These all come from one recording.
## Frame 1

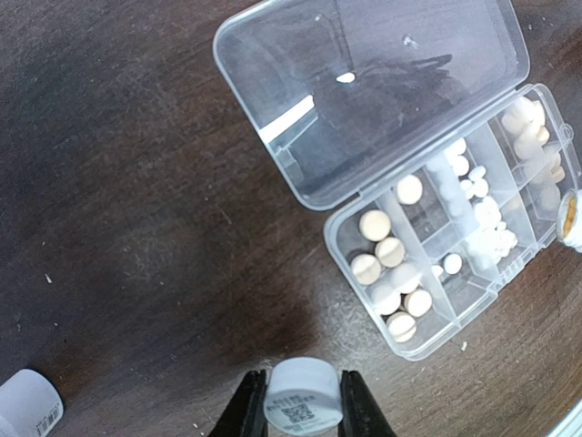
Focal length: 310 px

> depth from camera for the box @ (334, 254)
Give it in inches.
4.4
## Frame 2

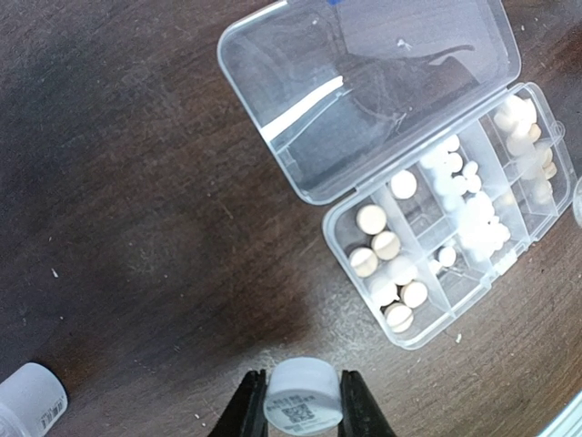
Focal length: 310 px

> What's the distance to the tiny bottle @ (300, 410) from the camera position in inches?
3.1
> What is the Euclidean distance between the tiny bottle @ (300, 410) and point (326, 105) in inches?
4.2
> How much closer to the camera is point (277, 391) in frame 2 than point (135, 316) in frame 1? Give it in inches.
1.3
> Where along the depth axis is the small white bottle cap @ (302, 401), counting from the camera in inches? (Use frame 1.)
3.0
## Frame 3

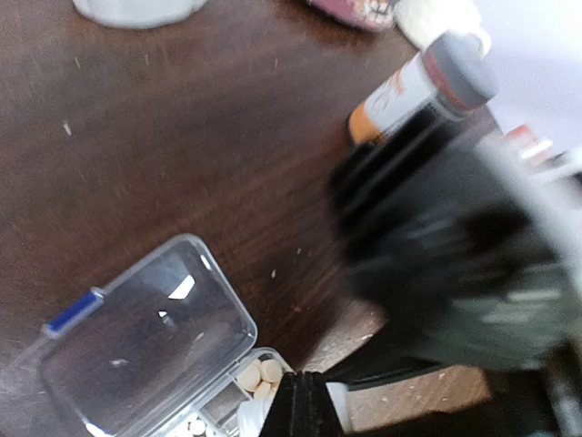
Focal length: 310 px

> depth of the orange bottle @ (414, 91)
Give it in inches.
6.6
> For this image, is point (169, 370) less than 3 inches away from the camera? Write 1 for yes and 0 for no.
0
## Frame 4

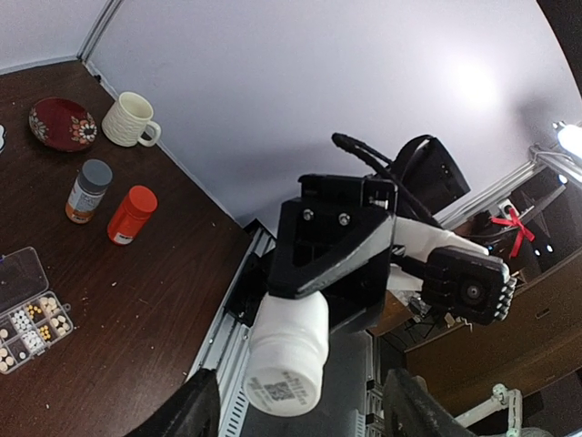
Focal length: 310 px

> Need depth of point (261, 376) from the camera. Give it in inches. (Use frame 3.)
5.8
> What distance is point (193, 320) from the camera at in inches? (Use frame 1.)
4.4
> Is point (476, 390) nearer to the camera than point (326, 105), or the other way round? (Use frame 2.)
point (326, 105)
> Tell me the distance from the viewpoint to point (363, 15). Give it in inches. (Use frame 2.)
4.4
